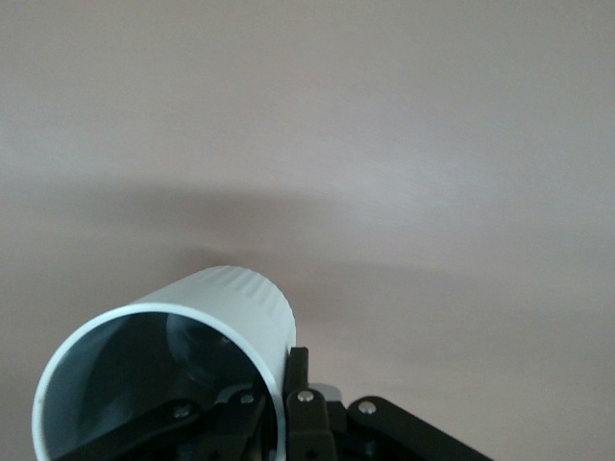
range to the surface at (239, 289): 197 mm
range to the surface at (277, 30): 292 mm
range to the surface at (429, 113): 299 mm
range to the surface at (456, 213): 309 mm
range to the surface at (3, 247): 312 mm
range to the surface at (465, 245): 312 mm
